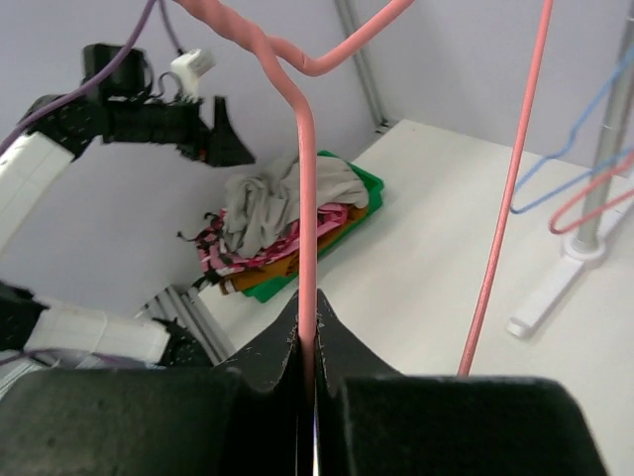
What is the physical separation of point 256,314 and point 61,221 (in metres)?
0.426

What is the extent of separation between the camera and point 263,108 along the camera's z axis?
90.4cm

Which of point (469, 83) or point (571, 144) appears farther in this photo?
point (469, 83)

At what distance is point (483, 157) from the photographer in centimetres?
83.2

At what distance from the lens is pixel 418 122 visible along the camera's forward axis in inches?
39.45

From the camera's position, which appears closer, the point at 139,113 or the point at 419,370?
the point at 139,113

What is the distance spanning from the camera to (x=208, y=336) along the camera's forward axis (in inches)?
31.61

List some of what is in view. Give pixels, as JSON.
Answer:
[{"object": "green tray", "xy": [362, 182]}, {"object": "bare pink hanger", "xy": [305, 198]}]

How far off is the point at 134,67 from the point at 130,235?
454 millimetres

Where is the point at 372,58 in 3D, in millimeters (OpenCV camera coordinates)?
(140, -459, 967)

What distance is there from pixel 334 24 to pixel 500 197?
1.836 ft

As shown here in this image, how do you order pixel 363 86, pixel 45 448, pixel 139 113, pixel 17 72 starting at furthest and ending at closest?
pixel 363 86 > pixel 17 72 > pixel 139 113 > pixel 45 448

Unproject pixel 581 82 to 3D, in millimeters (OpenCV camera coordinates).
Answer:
(426, -256, 619)

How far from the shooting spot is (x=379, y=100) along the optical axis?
1062 millimetres

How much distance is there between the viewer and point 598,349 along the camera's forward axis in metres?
0.515

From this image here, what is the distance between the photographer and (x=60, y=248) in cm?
78.2

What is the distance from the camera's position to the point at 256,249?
0.705m

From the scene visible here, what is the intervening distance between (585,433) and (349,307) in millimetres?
693
